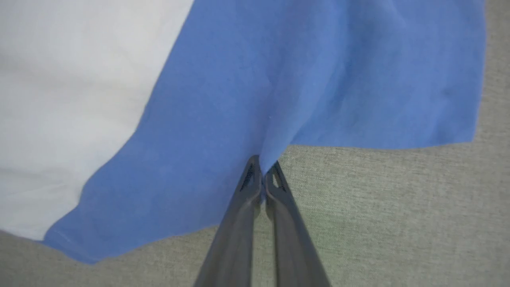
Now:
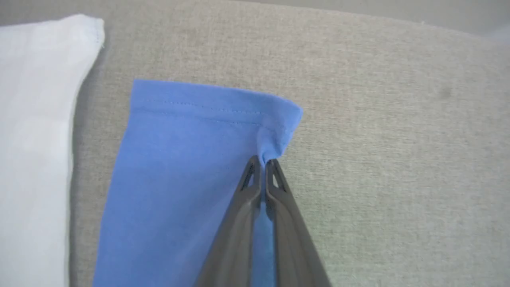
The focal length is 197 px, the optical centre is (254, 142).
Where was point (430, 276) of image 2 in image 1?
out of view
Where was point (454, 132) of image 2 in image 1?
out of view
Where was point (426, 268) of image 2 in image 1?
out of view
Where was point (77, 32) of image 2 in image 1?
out of view
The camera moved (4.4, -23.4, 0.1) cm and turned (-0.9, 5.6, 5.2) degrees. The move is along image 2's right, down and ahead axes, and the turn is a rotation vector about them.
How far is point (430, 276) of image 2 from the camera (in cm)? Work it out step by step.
Match in image 1: out of view, so can't triangulate
Depth by eye ≈ 12.6 cm
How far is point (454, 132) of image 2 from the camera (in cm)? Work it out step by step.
Match in image 1: out of view, so can't triangulate
Depth by eye ≈ 14.3 cm
